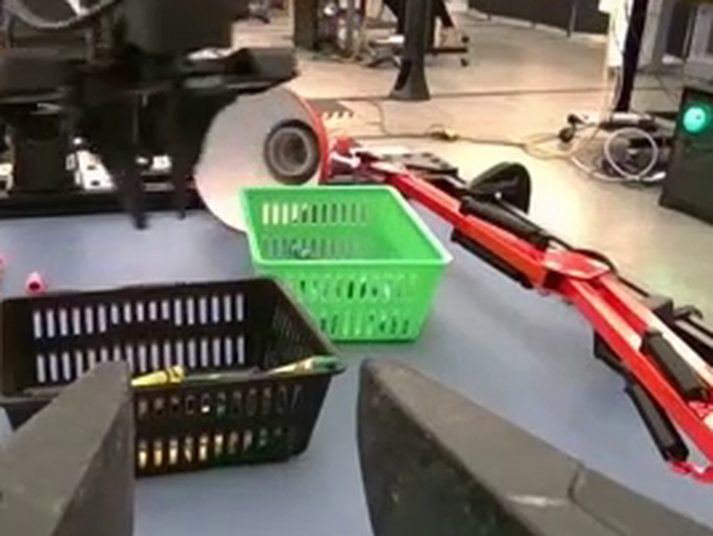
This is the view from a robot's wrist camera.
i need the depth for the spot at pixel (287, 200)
63.3 centimetres.
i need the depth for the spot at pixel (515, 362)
53.0 centimetres.
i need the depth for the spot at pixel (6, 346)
39.3 centimetres.
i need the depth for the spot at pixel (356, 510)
38.0 centimetres.
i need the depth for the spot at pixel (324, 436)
43.4 centimetres.
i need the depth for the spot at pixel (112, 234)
68.1 centimetres.
